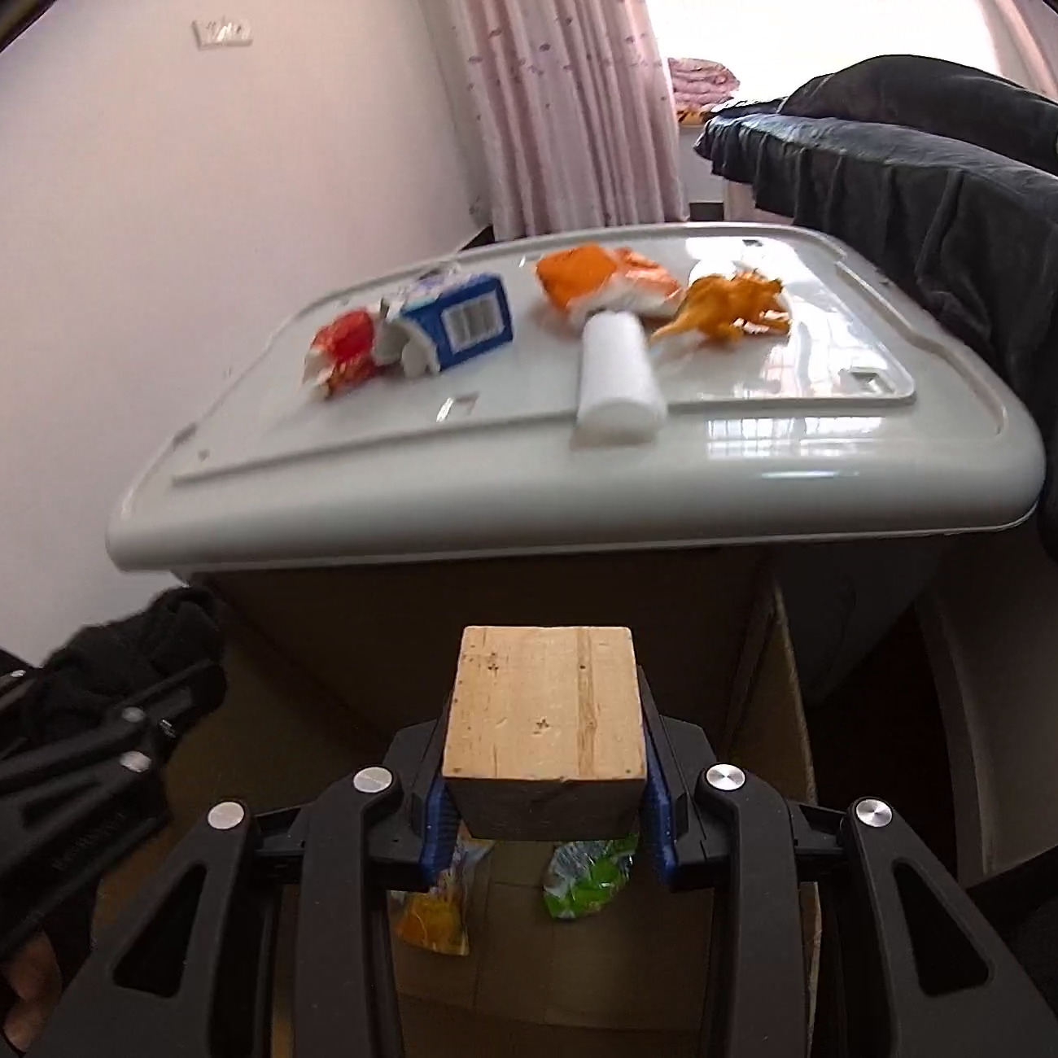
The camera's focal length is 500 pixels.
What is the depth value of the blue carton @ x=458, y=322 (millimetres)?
About 283 millimetres
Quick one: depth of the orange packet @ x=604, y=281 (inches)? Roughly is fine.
About 11 inches
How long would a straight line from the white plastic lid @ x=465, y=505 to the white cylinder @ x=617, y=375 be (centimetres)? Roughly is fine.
About 9 centimetres
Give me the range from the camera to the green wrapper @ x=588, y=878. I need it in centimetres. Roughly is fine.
About 35 centimetres
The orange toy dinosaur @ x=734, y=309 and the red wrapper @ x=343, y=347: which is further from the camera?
The red wrapper
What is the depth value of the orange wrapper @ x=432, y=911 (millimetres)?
About 351 millimetres
